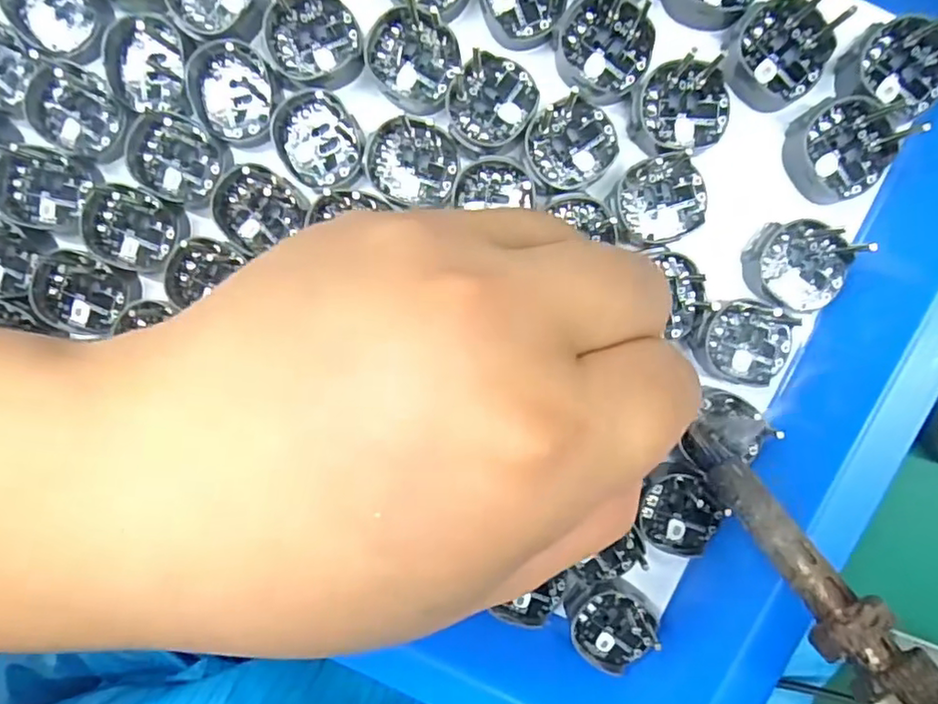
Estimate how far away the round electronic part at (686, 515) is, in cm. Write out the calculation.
Edge pixels: (645, 481), (719, 528)
Actual size ≈ 2.8 cm
Size in the image = sqrt((719 - 645)^2 + (528 - 481)^2) = 88 px
Focal length ≈ 600 px
Depth = focal length * actual size / size in the image = 600 * 2.8 / 88 = 19.1 cm
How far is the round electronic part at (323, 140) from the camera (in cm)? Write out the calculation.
Edge pixels: (319, 89), (319, 191)
Actual size ≈ 3.1 cm
Size in the image = 191 - 89 = 102 px
Depth = focal length * actual size / size in the image = 600 * 3.1 / 102 = 18.2 cm
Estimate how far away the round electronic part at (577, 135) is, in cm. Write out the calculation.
Edge pixels: (531, 172), (610, 119)
Actual size ≈ 2.9 cm
Size in the image = sqrt((610 - 531)^2 + (172 - 119)^2) = 95 px
Depth = focal length * actual size / size in the image = 600 * 2.9 / 95 = 18.3 cm
